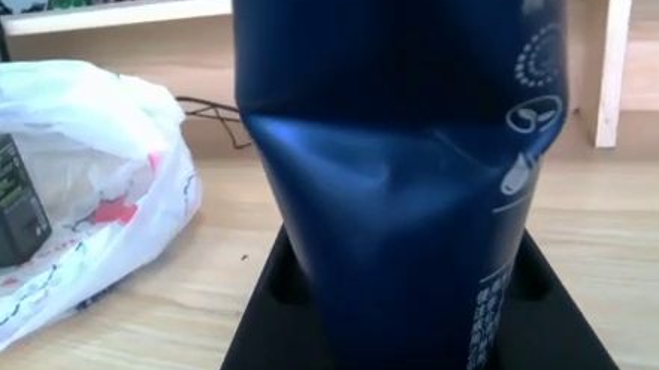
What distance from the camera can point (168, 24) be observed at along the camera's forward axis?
65.8 cm

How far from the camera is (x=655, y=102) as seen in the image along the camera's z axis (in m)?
0.520

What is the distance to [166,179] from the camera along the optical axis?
40.9cm

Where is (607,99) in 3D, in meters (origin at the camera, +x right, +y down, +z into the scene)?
(0.264, -0.082, 0.449)

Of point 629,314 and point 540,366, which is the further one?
point 629,314

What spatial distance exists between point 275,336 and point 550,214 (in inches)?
14.16

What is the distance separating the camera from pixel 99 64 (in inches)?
28.12

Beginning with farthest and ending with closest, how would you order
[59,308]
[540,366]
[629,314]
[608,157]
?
1. [608,157]
2. [59,308]
3. [629,314]
4. [540,366]

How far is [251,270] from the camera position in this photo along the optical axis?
0.382 meters

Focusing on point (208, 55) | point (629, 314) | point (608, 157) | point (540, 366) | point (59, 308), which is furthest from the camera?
point (208, 55)

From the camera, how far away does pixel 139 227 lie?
0.377m

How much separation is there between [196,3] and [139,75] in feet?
0.709

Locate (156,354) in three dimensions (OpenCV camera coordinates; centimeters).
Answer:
(-10.9, 10.7, 31.8)

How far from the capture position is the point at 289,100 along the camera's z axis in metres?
0.055

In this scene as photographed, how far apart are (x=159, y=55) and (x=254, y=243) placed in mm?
400

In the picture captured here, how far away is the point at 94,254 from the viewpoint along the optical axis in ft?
1.166

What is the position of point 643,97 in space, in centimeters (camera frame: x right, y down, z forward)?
(34.8, -9.7, 52.1)

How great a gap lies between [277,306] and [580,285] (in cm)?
28.8

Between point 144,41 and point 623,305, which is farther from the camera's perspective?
point 144,41

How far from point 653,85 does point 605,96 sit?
115 mm

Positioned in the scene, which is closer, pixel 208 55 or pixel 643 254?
pixel 643 254

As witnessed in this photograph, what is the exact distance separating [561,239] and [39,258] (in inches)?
17.07

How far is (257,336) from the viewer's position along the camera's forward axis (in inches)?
3.01
